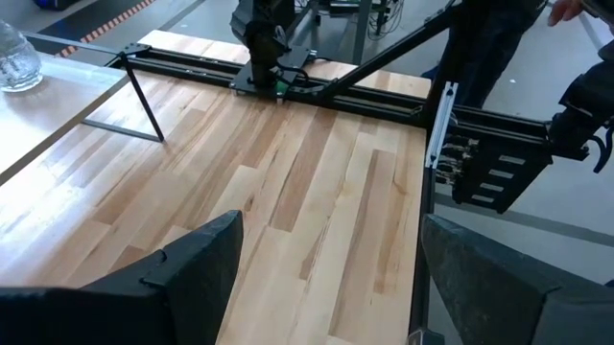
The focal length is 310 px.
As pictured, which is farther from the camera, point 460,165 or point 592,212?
point 592,212

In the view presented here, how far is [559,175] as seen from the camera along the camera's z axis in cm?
170.0

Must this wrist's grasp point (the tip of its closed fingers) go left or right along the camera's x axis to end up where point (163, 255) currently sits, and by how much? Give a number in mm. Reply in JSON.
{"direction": "left", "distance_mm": 44}

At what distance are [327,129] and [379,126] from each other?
106mm

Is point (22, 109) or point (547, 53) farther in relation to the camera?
point (547, 53)

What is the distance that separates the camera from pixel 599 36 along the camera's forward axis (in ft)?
8.515

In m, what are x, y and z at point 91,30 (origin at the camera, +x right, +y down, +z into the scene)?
(-1.796, -1.198, 2.538)

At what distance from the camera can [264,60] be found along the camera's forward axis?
634mm

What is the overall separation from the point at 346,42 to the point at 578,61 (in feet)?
5.936

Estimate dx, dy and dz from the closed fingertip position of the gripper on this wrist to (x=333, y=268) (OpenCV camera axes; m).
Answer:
(0.024, 0.112, 0.323)

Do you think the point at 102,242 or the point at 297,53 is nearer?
the point at 102,242

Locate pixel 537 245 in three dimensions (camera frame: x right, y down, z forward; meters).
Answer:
(1.057, 0.328, 1.421)

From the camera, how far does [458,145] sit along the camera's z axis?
64.8 cm

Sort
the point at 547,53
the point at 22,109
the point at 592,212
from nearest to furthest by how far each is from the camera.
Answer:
the point at 22,109 < the point at 592,212 < the point at 547,53

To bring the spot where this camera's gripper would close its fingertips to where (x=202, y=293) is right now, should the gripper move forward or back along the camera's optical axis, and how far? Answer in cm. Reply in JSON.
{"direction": "back", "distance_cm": 3.4}

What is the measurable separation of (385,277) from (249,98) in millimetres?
462

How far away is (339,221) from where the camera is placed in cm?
48.3

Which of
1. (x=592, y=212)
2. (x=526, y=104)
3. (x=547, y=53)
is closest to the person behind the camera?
(x=592, y=212)

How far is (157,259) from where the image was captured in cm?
7.0

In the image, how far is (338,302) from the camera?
40.4cm

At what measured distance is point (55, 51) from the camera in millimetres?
2308

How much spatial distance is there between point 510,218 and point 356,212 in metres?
1.380

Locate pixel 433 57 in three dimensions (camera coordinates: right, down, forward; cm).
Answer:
(89.6, -85.3, 223.0)

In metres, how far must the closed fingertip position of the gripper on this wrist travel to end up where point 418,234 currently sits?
0.401

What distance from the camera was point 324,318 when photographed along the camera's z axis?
0.390 meters

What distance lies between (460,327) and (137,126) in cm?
66.5

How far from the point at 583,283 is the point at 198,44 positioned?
91.2cm
